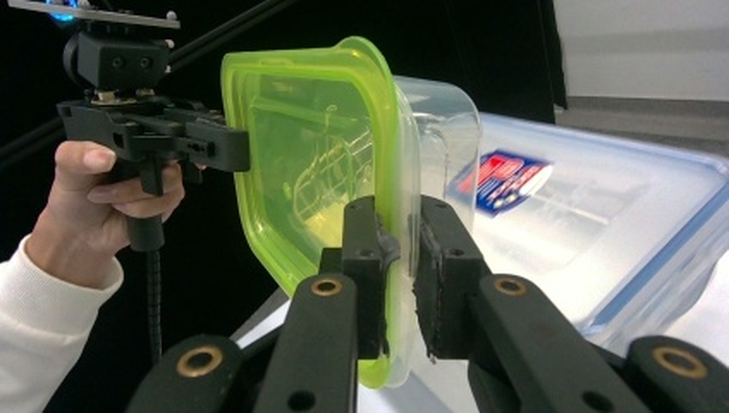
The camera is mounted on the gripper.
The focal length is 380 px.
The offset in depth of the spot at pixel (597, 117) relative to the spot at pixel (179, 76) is 86 centimetres.
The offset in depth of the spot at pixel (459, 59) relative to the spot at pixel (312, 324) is 144 centimetres.
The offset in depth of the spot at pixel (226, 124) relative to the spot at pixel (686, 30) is -129 centimetres.
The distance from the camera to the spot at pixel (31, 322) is 30 centimetres.
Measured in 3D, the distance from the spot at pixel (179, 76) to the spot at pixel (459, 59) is 103 centimetres.
